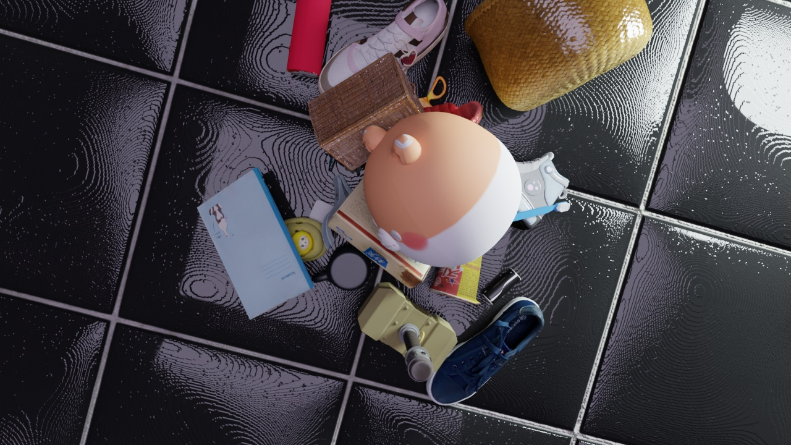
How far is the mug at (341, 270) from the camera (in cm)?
112.8
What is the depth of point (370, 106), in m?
0.993
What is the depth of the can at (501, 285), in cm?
117.9
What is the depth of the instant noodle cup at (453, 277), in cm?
114.6
